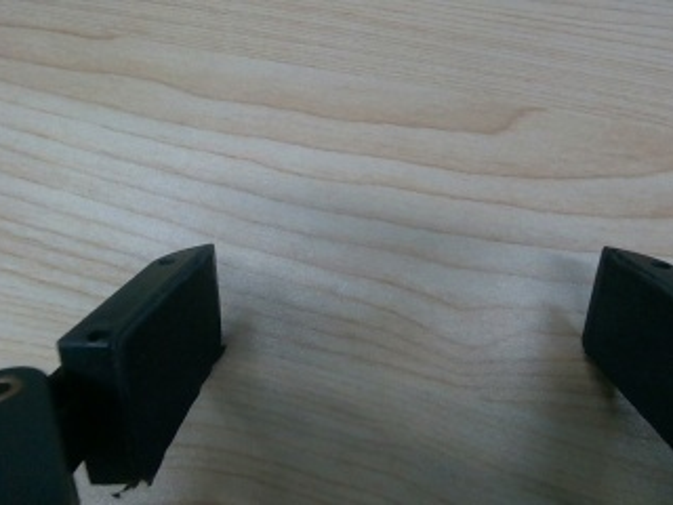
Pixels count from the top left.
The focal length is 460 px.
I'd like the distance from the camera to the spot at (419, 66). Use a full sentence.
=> The camera is separated from the spot at (419, 66) by 5.5 inches.
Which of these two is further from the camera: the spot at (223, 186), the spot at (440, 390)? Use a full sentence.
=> When the spot at (223, 186) and the spot at (440, 390) are compared by camera distance, the farther is the spot at (223, 186).
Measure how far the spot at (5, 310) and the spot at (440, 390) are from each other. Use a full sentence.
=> The Euclidean distance from the spot at (5, 310) to the spot at (440, 390) measures 4.0 inches.
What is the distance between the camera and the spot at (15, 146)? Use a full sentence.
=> The spot at (15, 146) appears at a camera distance of 5.2 inches.
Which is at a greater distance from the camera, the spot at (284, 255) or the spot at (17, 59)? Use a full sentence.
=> Seen from the camera, of the spot at (284, 255) and the spot at (17, 59) the further one is the spot at (17, 59).
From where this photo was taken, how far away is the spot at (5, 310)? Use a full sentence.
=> Seen from the camera, the spot at (5, 310) lies at a depth of 4.3 inches.
